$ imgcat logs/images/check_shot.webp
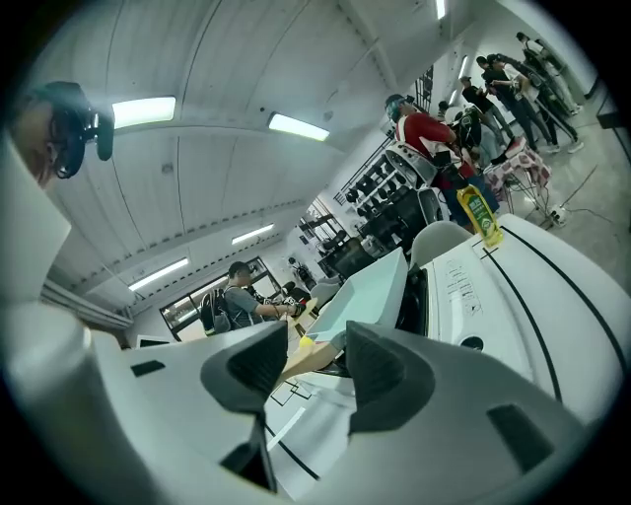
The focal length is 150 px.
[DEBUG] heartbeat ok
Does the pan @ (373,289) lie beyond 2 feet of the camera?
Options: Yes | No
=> No
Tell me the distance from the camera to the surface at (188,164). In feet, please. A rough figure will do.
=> 4 feet
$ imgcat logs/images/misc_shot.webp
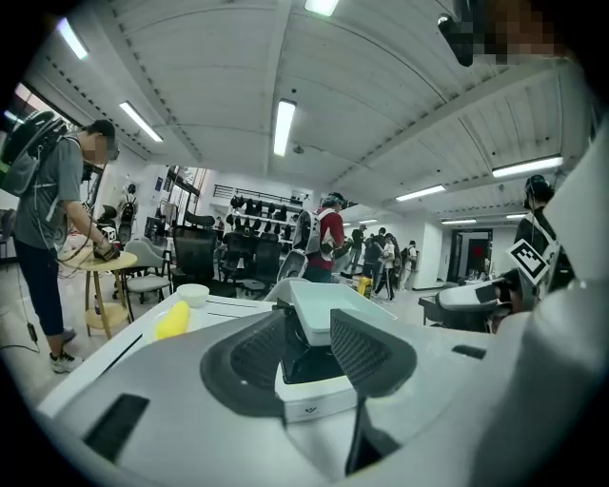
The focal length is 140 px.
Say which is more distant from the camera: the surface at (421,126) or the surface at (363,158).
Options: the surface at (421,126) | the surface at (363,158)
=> the surface at (363,158)
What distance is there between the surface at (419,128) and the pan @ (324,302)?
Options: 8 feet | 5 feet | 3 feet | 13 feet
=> 8 feet
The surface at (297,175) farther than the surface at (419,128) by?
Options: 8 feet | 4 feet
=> 8 feet
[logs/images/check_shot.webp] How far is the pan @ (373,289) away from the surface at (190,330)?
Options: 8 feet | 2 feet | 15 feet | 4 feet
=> 15 feet
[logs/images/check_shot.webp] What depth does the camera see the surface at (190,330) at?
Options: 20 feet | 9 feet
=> 9 feet
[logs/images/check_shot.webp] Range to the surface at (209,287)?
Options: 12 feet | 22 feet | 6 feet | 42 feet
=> 12 feet
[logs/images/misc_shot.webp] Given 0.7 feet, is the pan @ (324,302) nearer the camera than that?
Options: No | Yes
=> No
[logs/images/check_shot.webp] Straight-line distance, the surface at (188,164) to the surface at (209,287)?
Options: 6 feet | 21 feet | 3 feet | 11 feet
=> 11 feet
